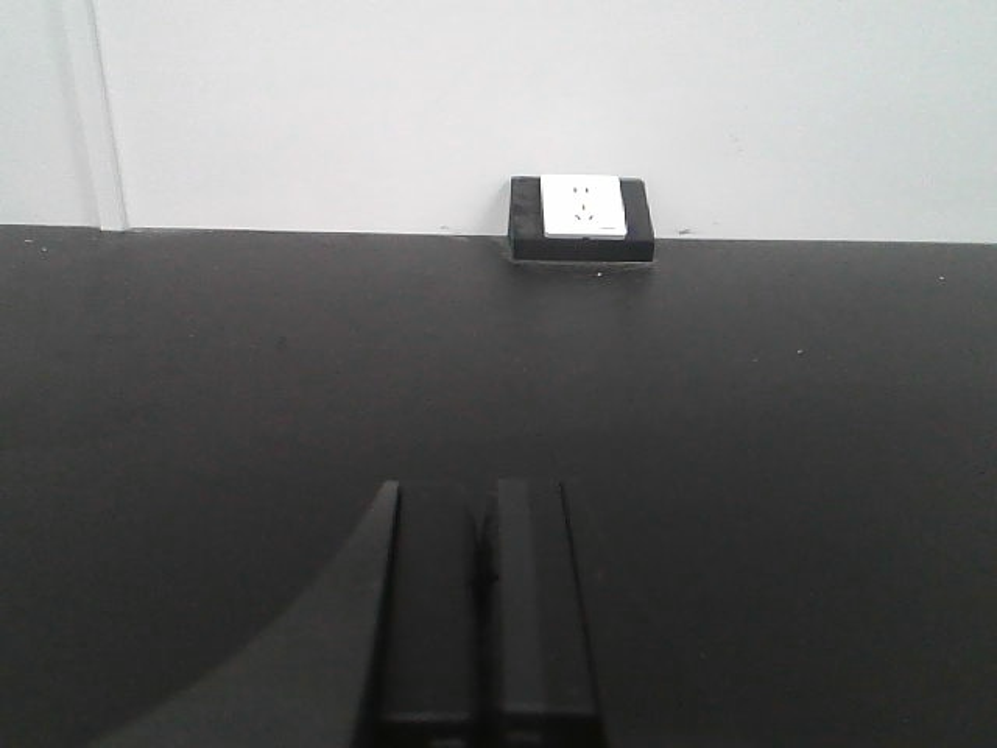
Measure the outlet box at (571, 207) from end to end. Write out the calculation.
Physical span ≈ 8.4 cm
Edges: (542, 207), (622, 207)
Apparent span = 622 − 542 = 80 px
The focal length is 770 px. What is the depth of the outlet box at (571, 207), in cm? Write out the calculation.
Distance from the camera = focal length × physical span / apparent span = 770 × 8.4 / 80 = 80.8 cm
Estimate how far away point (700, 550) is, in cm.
38.6
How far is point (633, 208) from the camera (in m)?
0.810
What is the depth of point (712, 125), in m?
0.829
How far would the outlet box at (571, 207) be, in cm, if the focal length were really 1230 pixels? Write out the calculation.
Distance from the camera = focal length × physical span / apparent span = 1230 × 8.4 / 80 = 129.2 cm
